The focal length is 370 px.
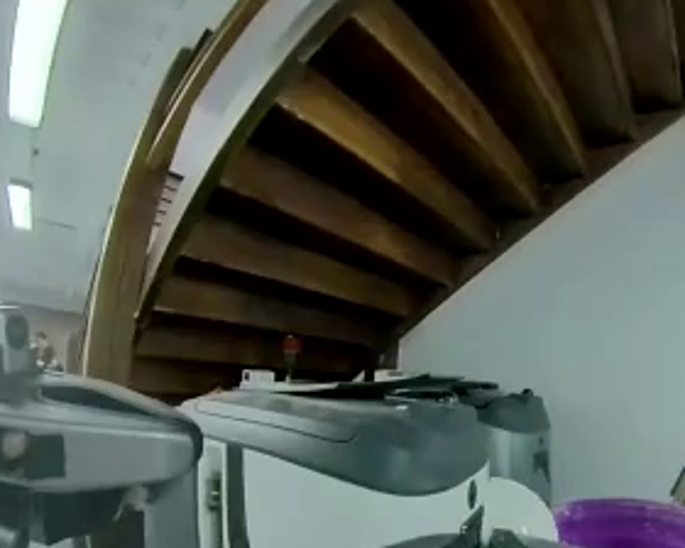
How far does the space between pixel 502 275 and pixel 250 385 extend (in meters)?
1.27

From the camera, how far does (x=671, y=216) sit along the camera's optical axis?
1.15 m

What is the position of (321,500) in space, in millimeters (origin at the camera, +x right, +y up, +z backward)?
(-46, -294, -455)

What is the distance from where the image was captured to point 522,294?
1564 mm

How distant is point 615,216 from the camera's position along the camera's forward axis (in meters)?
1.32

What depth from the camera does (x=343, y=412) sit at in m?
0.56

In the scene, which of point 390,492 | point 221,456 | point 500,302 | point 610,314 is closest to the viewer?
point 390,492

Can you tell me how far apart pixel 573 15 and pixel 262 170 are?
104.5 cm

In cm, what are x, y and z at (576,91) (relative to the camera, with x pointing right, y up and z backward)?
(80.3, 73.9, -117.3)

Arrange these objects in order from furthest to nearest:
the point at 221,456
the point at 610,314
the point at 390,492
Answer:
the point at 610,314 > the point at 221,456 > the point at 390,492

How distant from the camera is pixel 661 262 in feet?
3.76

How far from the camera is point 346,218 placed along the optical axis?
140.4 centimetres

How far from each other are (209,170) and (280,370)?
1.07m

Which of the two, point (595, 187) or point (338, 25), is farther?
point (595, 187)

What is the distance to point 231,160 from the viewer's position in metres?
1.06

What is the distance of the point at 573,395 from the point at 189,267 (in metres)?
1.62

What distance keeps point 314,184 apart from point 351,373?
119.5cm

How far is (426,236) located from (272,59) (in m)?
0.98

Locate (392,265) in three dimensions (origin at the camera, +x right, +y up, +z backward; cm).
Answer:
(22.1, 4.1, -170.1)

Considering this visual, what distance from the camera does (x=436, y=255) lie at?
171.4 centimetres

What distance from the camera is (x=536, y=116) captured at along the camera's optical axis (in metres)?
1.18

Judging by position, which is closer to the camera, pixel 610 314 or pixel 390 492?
pixel 390 492

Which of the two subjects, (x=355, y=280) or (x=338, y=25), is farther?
(x=355, y=280)
